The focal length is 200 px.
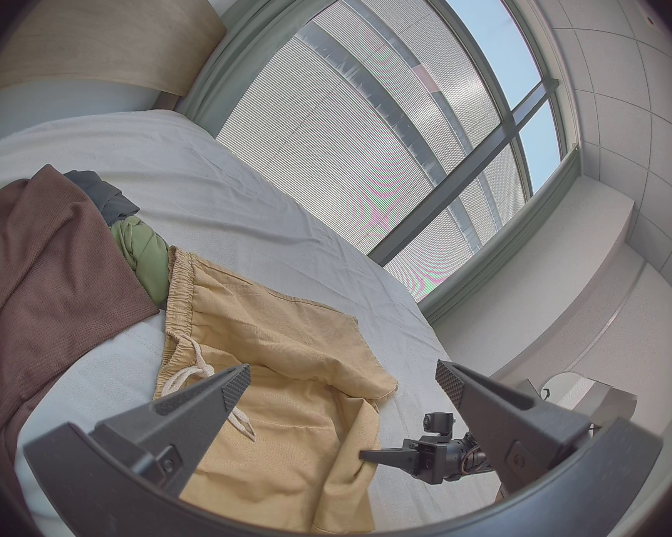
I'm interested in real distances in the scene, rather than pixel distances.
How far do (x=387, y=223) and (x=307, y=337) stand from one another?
4.143 ft

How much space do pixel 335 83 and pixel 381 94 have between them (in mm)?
279

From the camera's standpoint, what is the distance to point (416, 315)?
1186mm

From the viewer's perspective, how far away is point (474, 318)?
1716 millimetres

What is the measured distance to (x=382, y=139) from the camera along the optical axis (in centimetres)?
107.5

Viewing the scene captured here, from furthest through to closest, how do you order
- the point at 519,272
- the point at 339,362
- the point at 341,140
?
the point at 519,272 → the point at 341,140 → the point at 339,362

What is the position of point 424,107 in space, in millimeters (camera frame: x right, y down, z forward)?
(567, -1034, 985)

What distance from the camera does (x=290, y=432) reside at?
20.6cm

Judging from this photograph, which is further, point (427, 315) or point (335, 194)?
point (427, 315)

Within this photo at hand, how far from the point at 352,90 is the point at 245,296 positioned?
1210mm

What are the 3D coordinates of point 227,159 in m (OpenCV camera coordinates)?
(-0.475, -0.474, 0.735)

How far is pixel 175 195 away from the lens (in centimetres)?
34.4

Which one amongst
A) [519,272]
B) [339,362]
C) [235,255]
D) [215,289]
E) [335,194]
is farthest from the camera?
[519,272]

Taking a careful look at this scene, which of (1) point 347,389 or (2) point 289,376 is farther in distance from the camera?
(1) point 347,389

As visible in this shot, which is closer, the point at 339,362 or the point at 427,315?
the point at 339,362

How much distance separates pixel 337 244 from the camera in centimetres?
103.0

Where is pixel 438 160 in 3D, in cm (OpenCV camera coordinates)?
(73.1, -77.8, 121.7)

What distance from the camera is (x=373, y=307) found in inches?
29.29

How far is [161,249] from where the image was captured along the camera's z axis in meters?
0.210

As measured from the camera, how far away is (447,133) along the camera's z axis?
1.104 m

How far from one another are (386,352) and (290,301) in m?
0.334

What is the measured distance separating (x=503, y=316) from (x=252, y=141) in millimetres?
2451

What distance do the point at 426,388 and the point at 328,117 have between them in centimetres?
134.5
